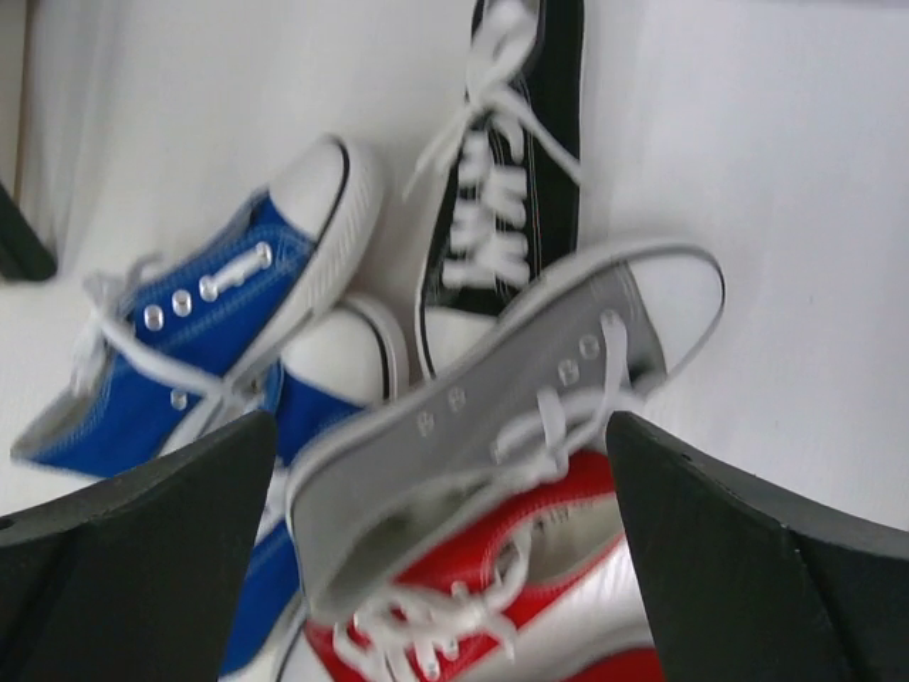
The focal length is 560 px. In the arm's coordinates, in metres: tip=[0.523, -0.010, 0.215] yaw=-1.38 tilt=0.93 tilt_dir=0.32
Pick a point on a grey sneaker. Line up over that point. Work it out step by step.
Grey sneaker: pixel (619, 313)
Where the gripper would land: (477, 402)
Gap right in the image ≈ 0.063 m
Gap up in the image ≈ 0.041 m
Image right, in the arm's axes = (cos(yaw), sin(yaw)) = (cos(-1.38), sin(-1.38)) = (0.190, -0.982)
Image up, in the arm's axes = (-sin(yaw), cos(yaw)) = (0.982, 0.190)
Move = gap right · image right + gap up · image up = 0.063 · (0.190, -0.982) + 0.041 · (0.982, 0.190) = (0.052, -0.054) m
Goal = tip + move = (0.523, -0.010) + (0.052, -0.054) = (0.575, -0.064) m
Length of the move = √(0.052² + (-0.054)²) = 0.075 m
Lined up to begin with (within 0.02 m)? 0.075 ≥ 0.02, so no
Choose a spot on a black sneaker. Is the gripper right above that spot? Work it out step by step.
Black sneaker: pixel (506, 223)
Where the gripper would land: (477, 402)
Gap right in the image ≈ 0.010 m
Gap up in the image ≈ 0.087 m
Image right, in the arm's axes = (cos(yaw), sin(yaw)) = (cos(-1.38), sin(-1.38)) = (0.190, -0.982)
Image up, in the arm's axes = (-sin(yaw), cos(yaw)) = (0.982, 0.190)
Move = gap right · image right + gap up · image up = 0.010 · (0.190, -0.982) + 0.087 · (0.982, 0.190) = (0.087, 0.007) m
Goal = tip + move = (0.523, -0.010) + (0.087, 0.007) = (0.610, -0.003) m
Length of the move = √(0.087² + 0.007²) = 0.087 m
Lined up (within 0.02 m)? 0.087 ≥ 0.02, so no
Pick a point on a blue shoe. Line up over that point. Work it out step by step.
Blue shoe: pixel (175, 347)
Where the gripper would land: (477, 402)
Gap right in the image ≈ -0.158 m
Gap up in the image ≈ 0.024 m
Image right, in the arm's axes = (cos(yaw), sin(yaw)) = (cos(-1.38), sin(-1.38)) = (0.190, -0.982)
Image up, in the arm's axes = (-sin(yaw), cos(yaw)) = (0.982, 0.190)
Move = gap right · image right + gap up · image up = -0.158 · (0.190, -0.982) + 0.024 · (0.982, 0.190) = (-0.006, 0.160) m
Goal = tip + move = (0.523, -0.010) + (-0.006, 0.160) = (0.517, 0.150) m
Length of the move = √((-0.006)² + 0.160²) = 0.160 m
Lined up to begin with (within 0.02 m)? 0.160 ≥ 0.02, so no
